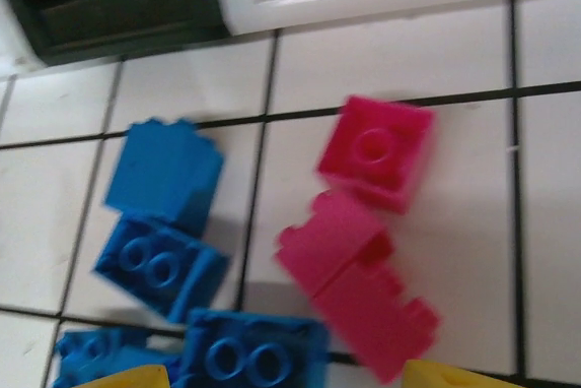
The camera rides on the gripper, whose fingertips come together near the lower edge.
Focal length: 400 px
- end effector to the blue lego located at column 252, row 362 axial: 32 millimetres
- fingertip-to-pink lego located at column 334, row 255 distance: 44 millimetres
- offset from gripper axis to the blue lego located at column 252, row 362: 9 millimetres left, then 24 millimetres down
